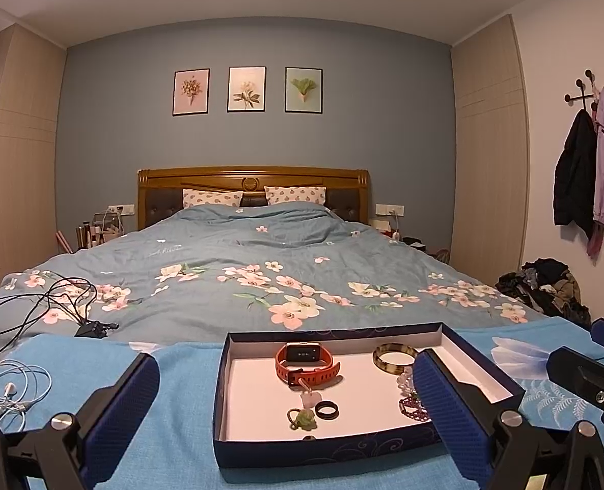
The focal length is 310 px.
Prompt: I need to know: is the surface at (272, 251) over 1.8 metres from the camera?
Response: No

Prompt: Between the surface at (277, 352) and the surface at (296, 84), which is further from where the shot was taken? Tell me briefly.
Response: The surface at (296, 84) is further away.

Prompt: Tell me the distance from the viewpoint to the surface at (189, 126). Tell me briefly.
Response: Estimated at 2.24 metres.

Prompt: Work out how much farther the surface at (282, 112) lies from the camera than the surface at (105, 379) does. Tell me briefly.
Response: About 2.03 metres.

